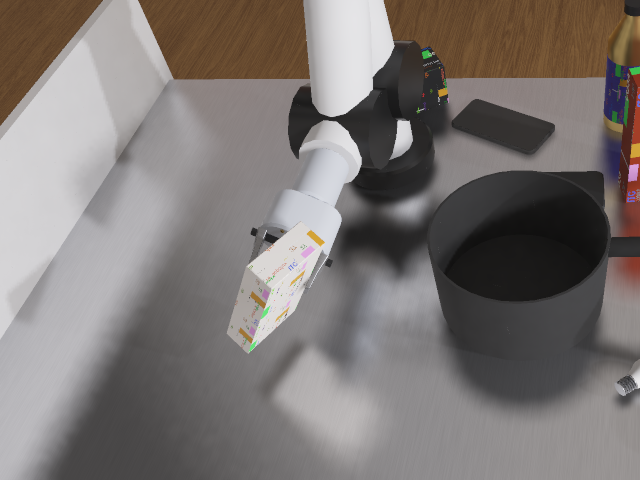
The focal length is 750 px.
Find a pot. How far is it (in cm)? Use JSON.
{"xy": [522, 260], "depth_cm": 94.9}
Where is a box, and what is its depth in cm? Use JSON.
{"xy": [273, 286], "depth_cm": 75.4}
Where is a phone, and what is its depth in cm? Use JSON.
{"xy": [503, 126], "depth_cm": 111.6}
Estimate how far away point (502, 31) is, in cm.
286.4
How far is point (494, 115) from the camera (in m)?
1.137
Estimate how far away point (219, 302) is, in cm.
102.4
